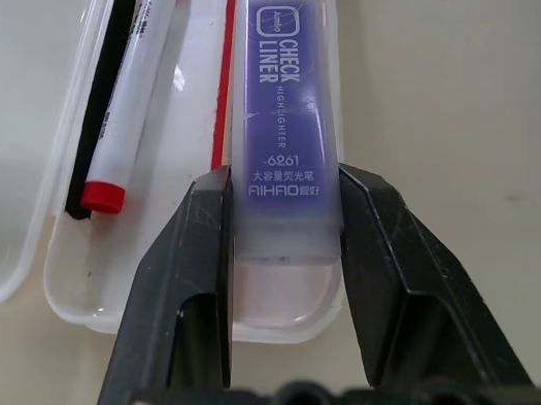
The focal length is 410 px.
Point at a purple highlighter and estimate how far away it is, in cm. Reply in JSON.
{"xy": [286, 106], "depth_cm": 9.9}
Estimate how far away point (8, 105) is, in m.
0.137
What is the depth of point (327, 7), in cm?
15.4
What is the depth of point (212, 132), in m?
0.144
